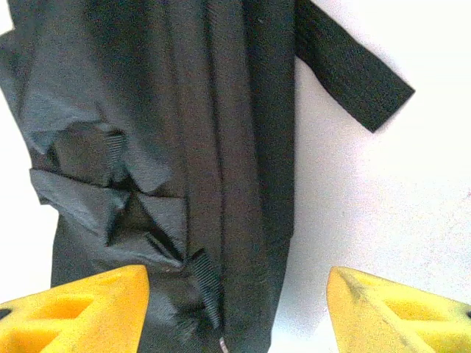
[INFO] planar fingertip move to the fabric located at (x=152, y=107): left 4.5 centimetres and up 3.7 centimetres
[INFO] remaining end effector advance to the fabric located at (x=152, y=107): 8.3 centimetres
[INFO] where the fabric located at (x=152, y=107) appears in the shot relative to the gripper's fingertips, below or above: above
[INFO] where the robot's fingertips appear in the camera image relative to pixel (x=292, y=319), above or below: above
